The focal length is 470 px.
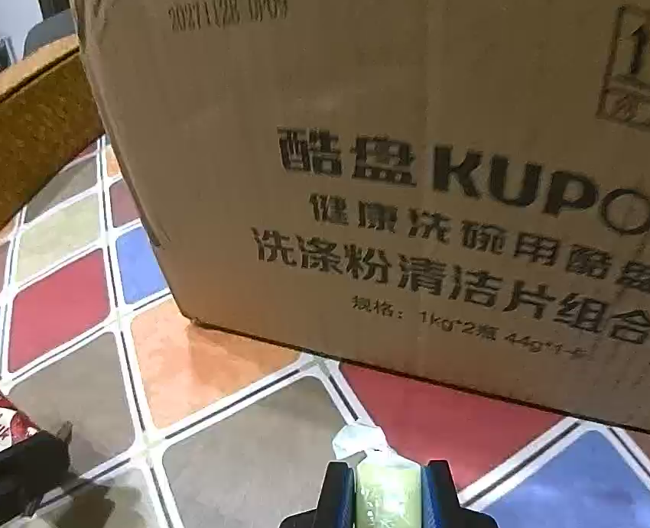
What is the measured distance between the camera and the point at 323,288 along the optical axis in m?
0.15

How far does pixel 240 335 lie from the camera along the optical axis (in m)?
0.20

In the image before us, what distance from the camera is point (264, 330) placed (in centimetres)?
18.0

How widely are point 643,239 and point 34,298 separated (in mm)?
285

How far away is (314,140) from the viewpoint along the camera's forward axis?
0.365 feet

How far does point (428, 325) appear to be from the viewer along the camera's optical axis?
0.14 metres

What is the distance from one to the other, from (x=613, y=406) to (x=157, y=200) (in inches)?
6.53

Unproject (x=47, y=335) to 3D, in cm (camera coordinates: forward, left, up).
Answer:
(21.5, 14.7, -3.0)

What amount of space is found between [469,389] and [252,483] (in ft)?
0.28

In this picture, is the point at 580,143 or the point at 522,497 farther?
the point at 522,497

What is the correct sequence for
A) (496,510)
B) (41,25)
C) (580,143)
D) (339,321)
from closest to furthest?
(580,143), (496,510), (339,321), (41,25)

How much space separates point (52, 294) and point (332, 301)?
18.2 cm

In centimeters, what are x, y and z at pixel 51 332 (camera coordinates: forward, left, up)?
(21.5, 14.4, -2.9)

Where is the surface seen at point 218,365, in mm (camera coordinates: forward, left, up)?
(184, 44, -40)

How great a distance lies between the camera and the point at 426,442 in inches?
5.82

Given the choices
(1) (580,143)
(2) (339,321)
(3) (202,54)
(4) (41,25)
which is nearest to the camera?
(1) (580,143)

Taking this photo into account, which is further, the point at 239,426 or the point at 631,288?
the point at 239,426

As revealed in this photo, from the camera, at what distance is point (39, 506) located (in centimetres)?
14.4

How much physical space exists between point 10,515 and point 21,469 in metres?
0.01

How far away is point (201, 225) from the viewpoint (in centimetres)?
15.0

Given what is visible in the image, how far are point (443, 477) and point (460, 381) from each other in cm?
6.0

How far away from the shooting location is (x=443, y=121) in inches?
3.72

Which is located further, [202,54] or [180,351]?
[180,351]
